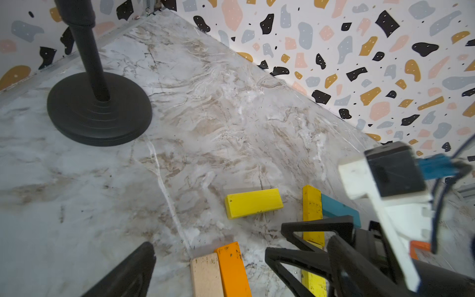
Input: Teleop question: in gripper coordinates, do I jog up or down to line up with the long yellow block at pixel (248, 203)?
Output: down
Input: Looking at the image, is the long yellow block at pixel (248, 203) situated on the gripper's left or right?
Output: right
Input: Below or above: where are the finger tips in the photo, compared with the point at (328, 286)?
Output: above
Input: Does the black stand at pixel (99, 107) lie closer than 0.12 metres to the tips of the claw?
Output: no
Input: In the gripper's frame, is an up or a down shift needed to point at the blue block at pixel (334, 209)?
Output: down
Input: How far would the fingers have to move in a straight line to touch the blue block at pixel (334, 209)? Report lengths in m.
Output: about 0.273 metres
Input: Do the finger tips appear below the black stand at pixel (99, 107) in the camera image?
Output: yes
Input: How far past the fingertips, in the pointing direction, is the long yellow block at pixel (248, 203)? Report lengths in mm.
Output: about 121 millimetres
